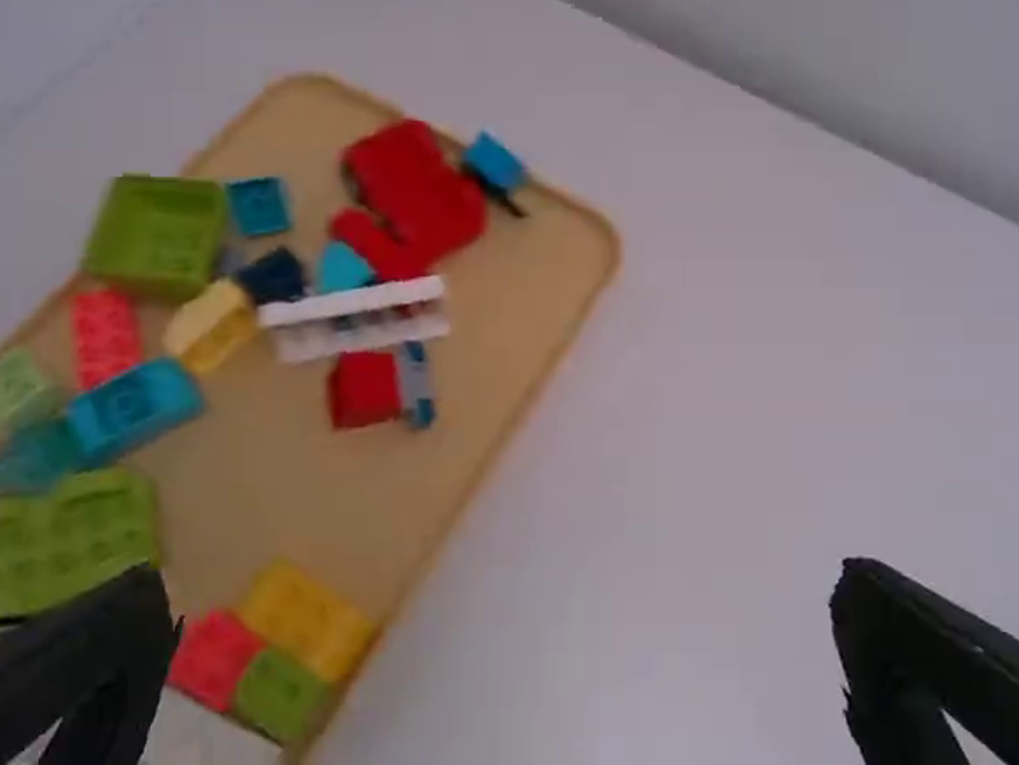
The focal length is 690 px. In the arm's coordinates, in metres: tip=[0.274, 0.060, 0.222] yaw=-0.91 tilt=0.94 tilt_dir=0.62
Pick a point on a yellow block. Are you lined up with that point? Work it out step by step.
Yellow block: pixel (289, 611)
Where the gripper would land if it went straight down: (472, 674)
Offset right in the picture ≈ -0.085 m
Offset up in the picture ≈ 0.026 m
Picture right, in the arm's axes = (cos(yaw), sin(yaw)) = (cos(-0.91), sin(-0.91)) = (0.614, -0.790)
Picture up, in the arm's axes = (-sin(yaw), cos(yaw)) = (0.790, 0.614)
Move = offset right * picture right + offset up * picture up = -0.085 * (0.614, -0.790) + 0.026 * (0.790, 0.614) = (-0.032, 0.083) m
New position = tip + move = (0.274, 0.060) + (-0.032, 0.083) = (0.242, 0.143) m
Distance to move = sqrt((-0.032)^2 + 0.083^2) = 0.089 m
Lined up (within 0.02 m)? 0.089 >= 0.02, so no
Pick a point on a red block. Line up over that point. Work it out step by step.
Red block: pixel (216, 650)
Where the gripper would land if it went straight down: (472, 674)
Offset right in the picture ≈ -0.115 m
Offset up in the picture ≈ 0.008 m
Picture right, in the arm's axes = (cos(yaw), sin(yaw)) = (cos(-0.91), sin(-0.91)) = (0.614, -0.790)
Picture up, in the arm's axes = (-sin(yaw), cos(yaw)) = (0.790, 0.614)
Move = offset right * picture right + offset up * picture up = -0.115 * (0.614, -0.790) + 0.008 * (0.790, 0.614) = (-0.064, 0.096) m
New position = tip + move = (0.274, 0.060) + (-0.064, 0.096) = (0.210, 0.156) m
Distance to move = sqrt((-0.064)^2 + 0.096^2) = 0.115 m
Already lined up (within 0.02 m)? 0.115 >= 0.02, so no
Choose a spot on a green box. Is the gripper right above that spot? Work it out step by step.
Green box: pixel (154, 244)
Where the gripper would land if it went straight down: (472, 674)
Offset right in the picture ≈ -0.179 m
Offset up in the picture ≈ 0.211 m
Picture right, in the arm's axes = (cos(yaw), sin(yaw)) = (cos(-0.91), sin(-0.91)) = (0.614, -0.790)
Picture up, in the arm's axes = (-sin(yaw), cos(yaw)) = (0.790, 0.614)
Move = offset right * picture right + offset up * picture up = -0.179 * (0.614, -0.790) + 0.211 * (0.790, 0.614) = (0.057, 0.271) m
New position = tip + move = (0.274, 0.060) + (0.057, 0.271) = (0.331, 0.331) m
Distance to move = sqrt(0.057^2 + 0.271^2) = 0.277 m
Lined up (within 0.02 m)? 0.277 >= 0.02, so no
